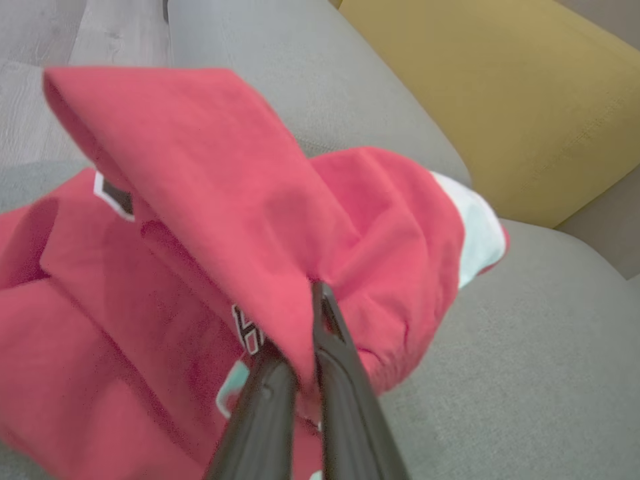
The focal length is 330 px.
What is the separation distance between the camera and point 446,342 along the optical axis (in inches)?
12.33

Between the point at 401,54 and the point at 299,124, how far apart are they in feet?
2.361

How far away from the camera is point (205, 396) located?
129 millimetres

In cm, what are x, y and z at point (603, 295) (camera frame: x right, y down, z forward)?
(45.8, 8.9, 55.1)

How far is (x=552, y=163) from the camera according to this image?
0.697 m

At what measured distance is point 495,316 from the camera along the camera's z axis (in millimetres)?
376

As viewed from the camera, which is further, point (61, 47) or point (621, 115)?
point (61, 47)

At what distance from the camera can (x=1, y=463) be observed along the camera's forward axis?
14.6 cm

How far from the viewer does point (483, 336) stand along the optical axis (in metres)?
0.344

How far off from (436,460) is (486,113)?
0.779 m

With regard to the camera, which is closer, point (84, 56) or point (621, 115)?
point (621, 115)

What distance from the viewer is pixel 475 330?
34.5 centimetres

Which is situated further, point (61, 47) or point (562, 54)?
point (61, 47)

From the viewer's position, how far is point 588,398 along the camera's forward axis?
1.157 feet

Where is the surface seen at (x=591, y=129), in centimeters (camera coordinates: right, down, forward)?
(51.8, -21.2, 65.1)

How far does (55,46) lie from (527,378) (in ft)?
4.579

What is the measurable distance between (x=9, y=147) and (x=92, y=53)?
54.4cm

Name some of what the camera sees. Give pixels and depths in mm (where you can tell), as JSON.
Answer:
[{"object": "seat", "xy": [512, 347], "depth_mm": 353}, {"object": "red clothing", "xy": [199, 199]}]
